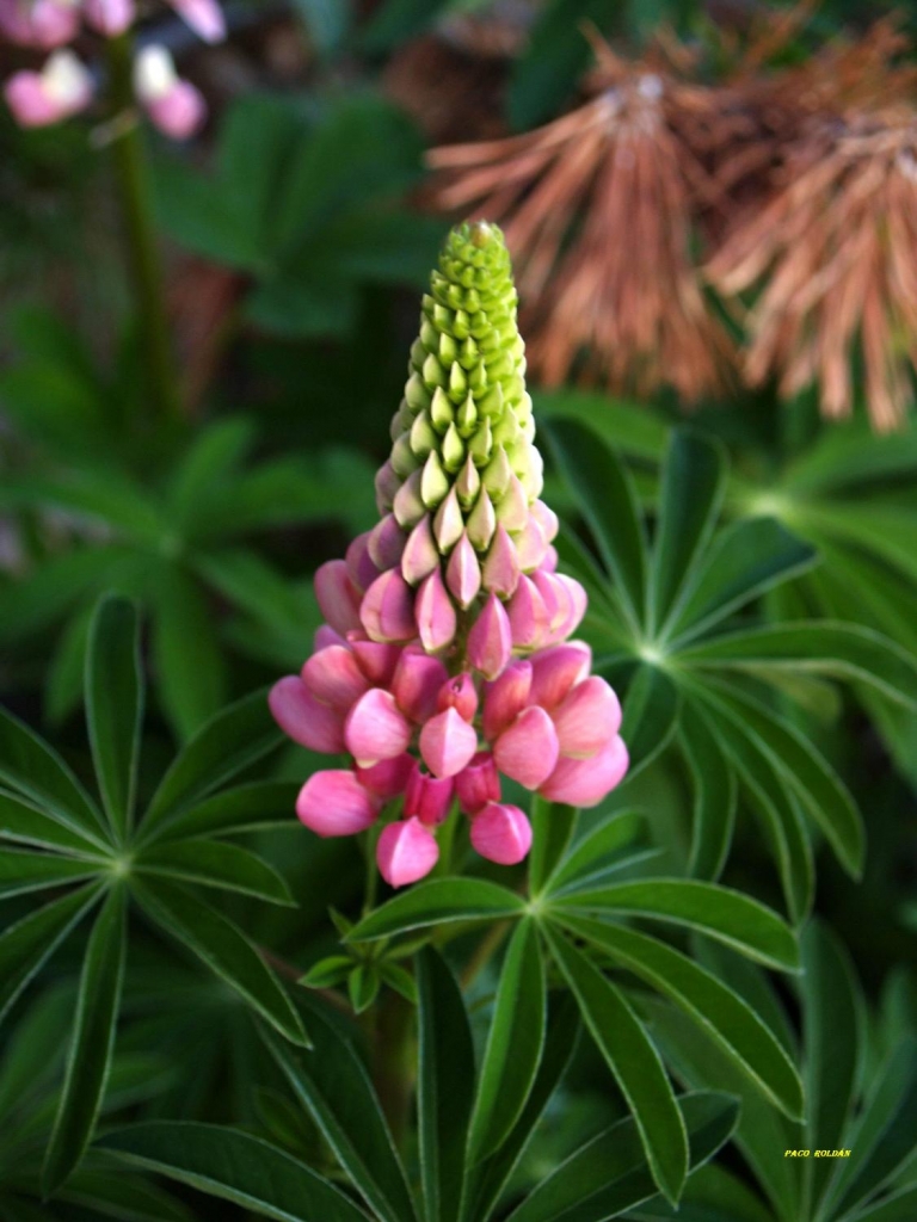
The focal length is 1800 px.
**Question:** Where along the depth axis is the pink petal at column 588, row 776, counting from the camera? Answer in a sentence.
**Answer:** The depth is 31.8cm.

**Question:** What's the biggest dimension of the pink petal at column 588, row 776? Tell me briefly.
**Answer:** Estimated 1.6cm.

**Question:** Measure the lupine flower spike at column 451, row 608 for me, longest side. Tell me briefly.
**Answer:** Roughly 11.4cm.

